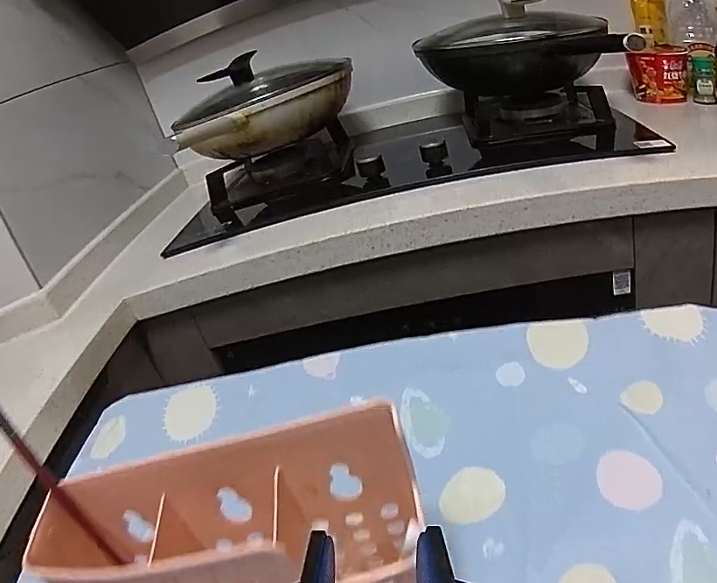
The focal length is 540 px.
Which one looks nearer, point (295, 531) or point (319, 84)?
point (295, 531)

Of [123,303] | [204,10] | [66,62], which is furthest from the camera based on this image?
[204,10]

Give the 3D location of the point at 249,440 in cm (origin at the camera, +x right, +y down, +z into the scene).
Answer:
(-4.9, 6.6, 23.4)

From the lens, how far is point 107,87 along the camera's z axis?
99.4 centimetres

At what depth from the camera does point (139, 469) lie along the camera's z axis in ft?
0.79

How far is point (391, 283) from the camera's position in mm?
679

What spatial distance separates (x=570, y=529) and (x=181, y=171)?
1171 millimetres

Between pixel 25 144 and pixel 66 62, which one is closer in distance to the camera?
pixel 25 144

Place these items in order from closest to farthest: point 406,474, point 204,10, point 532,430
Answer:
1. point 406,474
2. point 532,430
3. point 204,10

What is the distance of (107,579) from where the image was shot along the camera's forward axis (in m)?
0.18

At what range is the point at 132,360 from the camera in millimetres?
708

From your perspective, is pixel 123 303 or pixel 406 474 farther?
pixel 123 303

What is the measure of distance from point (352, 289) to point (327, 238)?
78 millimetres

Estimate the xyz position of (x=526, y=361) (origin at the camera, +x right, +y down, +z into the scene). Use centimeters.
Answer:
(13.7, 5.4, 42.6)

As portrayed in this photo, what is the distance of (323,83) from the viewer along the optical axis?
2.655 feet

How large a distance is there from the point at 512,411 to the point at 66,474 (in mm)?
474

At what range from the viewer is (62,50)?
85.9cm

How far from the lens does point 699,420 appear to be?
33.0cm

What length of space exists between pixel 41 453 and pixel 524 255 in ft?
1.97

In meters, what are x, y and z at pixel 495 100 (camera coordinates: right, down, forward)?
(0.221, -0.328, 0.851)

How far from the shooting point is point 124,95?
105.7 cm

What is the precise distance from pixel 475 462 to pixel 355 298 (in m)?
0.36

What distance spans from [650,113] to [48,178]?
1.03m
